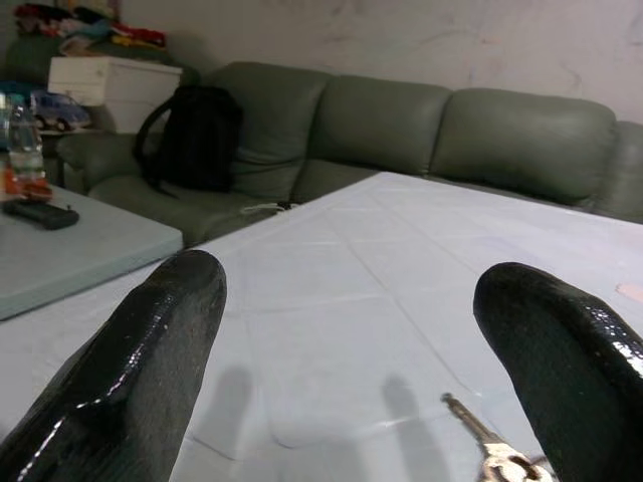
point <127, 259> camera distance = 0.901 metres
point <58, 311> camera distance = 0.241 metres
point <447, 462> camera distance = 0.182 metres
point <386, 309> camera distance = 0.307 metres
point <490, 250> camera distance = 0.472 metres
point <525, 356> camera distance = 0.083 metres
